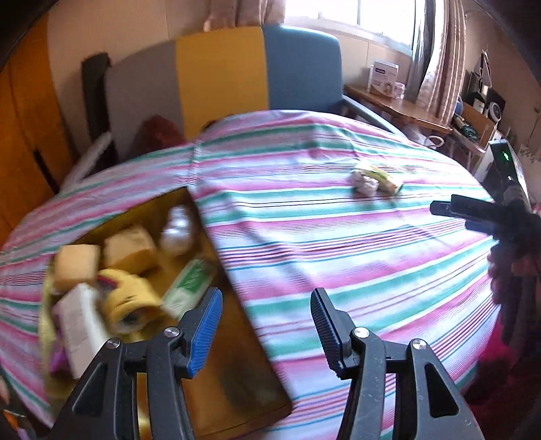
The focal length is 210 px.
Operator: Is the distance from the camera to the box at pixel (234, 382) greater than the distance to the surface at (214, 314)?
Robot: Yes.
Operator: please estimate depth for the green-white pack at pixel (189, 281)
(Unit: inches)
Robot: 7.5 in.
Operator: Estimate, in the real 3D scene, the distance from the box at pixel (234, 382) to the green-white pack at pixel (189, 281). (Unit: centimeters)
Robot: roughly 10.9 cm
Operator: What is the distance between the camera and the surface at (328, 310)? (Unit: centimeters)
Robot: Somewhere near 8.9 cm.
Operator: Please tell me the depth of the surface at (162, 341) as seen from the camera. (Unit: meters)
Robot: It's 0.067 m away.
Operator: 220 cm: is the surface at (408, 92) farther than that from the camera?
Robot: No.
